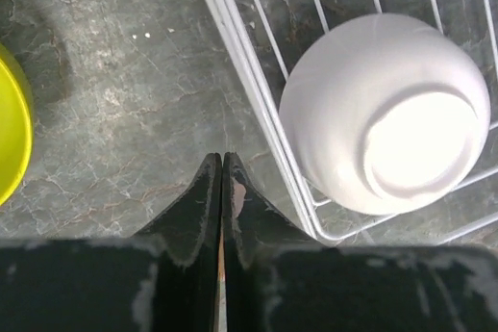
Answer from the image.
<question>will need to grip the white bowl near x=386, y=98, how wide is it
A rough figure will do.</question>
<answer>roughly 10 centimeters</answer>
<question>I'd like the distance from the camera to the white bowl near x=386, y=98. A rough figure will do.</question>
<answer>18 centimeters or so.</answer>
